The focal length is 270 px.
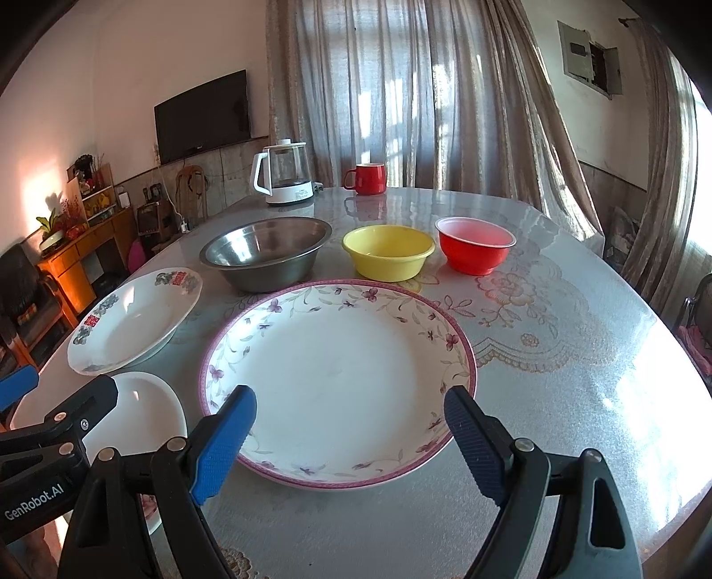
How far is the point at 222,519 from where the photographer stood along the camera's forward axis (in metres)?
0.116

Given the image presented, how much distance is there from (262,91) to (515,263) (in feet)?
6.824

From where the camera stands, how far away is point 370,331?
24.7 cm

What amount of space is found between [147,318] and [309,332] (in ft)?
0.716

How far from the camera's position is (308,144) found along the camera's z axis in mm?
1662

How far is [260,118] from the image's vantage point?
1583 mm

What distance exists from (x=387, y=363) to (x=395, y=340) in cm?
2.8

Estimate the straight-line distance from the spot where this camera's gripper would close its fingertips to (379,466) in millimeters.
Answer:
55

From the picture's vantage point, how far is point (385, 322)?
25.5cm

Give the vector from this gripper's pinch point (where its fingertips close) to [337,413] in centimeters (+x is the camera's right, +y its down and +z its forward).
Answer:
(-1.0, 3.4, 5.2)

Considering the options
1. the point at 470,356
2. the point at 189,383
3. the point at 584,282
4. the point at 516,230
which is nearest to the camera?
the point at 470,356

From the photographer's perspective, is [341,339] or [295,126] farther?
[295,126]

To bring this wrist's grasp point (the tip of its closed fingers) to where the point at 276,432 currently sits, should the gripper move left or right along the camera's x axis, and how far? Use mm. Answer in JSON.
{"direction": "left", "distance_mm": 51}

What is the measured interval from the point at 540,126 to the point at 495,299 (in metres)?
1.777

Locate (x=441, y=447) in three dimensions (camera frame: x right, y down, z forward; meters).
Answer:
(0.049, 0.073, 0.129)

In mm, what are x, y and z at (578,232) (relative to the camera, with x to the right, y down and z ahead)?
(1561, -542, 1328)

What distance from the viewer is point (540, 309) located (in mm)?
271

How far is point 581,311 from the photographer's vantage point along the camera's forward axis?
0.263 metres

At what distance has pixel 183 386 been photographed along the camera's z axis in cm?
20.3

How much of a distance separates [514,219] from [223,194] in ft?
7.094

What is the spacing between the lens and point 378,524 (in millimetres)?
119

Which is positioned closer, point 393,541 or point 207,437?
point 207,437

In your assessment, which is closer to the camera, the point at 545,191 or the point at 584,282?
the point at 584,282

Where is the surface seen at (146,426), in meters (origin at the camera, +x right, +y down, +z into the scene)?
(-0.160, 0.090, 0.157)

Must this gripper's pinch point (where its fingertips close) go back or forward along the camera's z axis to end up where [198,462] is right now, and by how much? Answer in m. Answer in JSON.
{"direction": "back", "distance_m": 0.070}

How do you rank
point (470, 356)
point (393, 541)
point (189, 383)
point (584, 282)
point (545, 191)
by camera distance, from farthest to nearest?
1. point (545, 191)
2. point (584, 282)
3. point (189, 383)
4. point (470, 356)
5. point (393, 541)

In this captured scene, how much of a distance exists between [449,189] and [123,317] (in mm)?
1923
